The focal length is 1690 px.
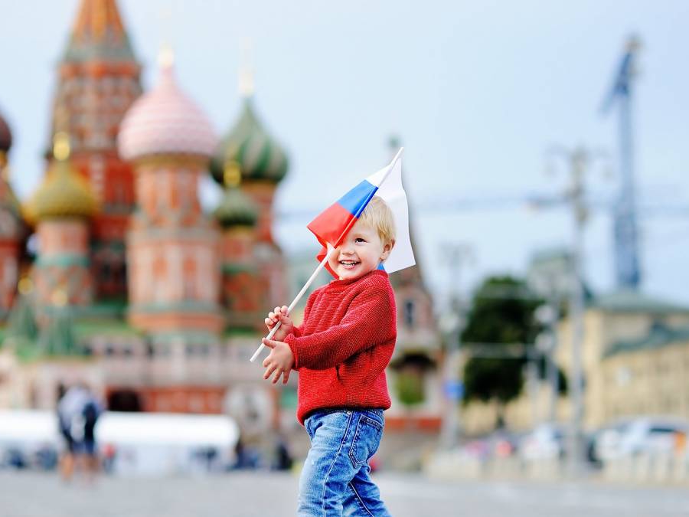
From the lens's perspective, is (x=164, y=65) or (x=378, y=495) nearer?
(x=378, y=495)

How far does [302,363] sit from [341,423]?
28 centimetres

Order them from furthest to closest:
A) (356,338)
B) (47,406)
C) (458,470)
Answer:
1. (47,406)
2. (458,470)
3. (356,338)

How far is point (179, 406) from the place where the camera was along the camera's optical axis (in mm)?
75765

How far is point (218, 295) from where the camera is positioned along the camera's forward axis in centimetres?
7938

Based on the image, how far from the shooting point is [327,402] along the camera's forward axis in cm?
563

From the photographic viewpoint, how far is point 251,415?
77.7 metres

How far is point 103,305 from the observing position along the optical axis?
79304 millimetres

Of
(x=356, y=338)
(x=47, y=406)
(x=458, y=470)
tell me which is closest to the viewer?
(x=356, y=338)

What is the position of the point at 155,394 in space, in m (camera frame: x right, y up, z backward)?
(-8.53, -6.13, -76.03)

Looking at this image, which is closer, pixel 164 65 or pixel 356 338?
pixel 356 338

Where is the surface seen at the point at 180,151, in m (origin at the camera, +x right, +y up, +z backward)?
(-7.45, 4.86, -76.64)

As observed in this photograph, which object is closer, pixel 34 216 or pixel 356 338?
pixel 356 338

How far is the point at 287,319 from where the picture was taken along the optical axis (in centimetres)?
558

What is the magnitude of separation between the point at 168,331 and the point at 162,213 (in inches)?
210

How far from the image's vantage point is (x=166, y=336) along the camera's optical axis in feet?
250

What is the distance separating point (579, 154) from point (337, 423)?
1367 inches

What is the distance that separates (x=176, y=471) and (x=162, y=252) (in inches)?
952

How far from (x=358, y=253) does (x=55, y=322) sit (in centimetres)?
6893

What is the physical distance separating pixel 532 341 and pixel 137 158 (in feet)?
66.6

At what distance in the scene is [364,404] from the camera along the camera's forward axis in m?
5.62

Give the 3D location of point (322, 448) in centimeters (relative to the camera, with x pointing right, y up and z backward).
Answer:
(-7, -63, -560)

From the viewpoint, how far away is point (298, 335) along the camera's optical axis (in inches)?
224
